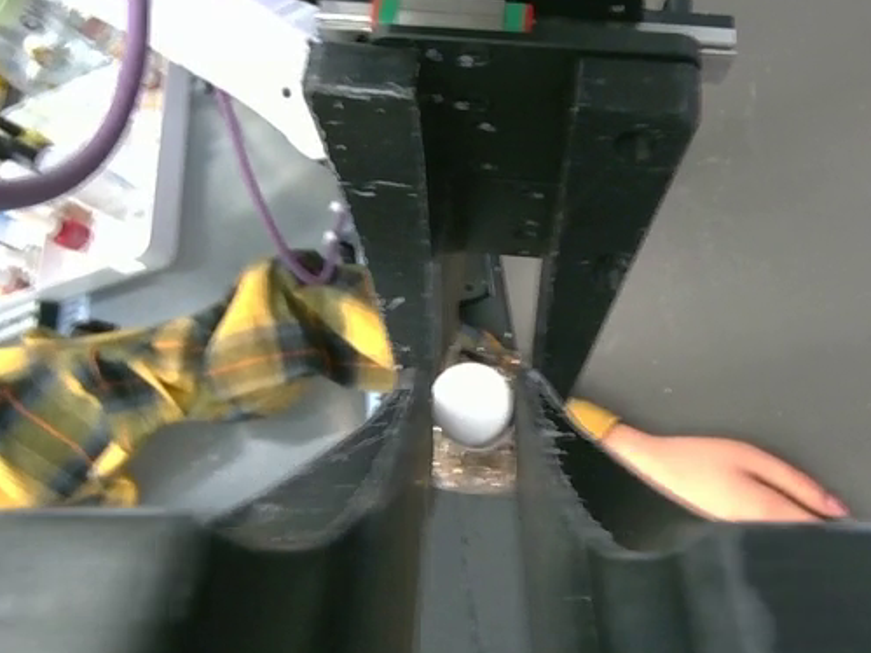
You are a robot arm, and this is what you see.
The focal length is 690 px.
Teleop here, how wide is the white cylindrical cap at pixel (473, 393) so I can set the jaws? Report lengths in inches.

0.6 in

